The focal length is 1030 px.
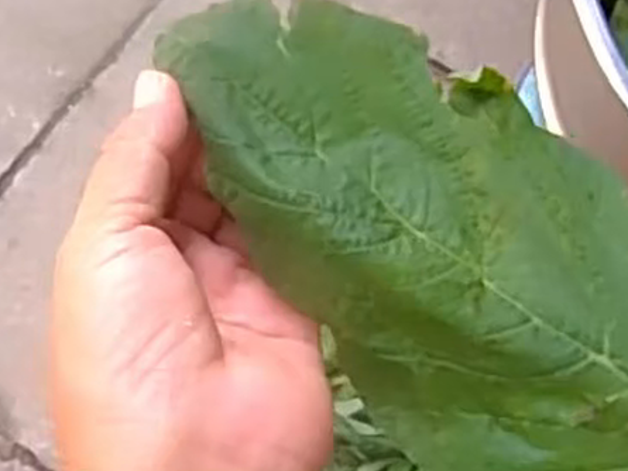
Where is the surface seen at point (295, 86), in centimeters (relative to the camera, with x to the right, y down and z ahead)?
(-0.5, -4.3, 29.4)

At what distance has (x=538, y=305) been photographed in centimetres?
28.3

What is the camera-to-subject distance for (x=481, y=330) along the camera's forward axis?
0.910 feet

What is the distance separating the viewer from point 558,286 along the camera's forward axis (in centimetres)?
28.3

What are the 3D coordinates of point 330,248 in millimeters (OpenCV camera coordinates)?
(5, 3, 280)

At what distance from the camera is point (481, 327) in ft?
0.91

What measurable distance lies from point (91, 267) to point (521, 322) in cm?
11.5

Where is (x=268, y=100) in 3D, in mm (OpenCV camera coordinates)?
(-13, -39, 294)

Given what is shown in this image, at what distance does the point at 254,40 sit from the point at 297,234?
5.9 centimetres

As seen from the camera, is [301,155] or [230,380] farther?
[301,155]

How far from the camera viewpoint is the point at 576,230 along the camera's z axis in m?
0.29

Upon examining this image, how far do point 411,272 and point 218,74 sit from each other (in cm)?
8.0

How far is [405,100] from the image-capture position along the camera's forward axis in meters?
0.29

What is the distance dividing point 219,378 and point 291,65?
0.10 meters

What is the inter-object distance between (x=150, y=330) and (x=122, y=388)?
0.01 metres

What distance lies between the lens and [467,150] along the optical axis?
11.55 inches

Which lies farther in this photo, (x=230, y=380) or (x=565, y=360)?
(x=565, y=360)

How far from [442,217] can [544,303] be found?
0.04 m

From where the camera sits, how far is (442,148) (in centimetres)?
29.4

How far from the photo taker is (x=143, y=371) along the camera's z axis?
0.24m
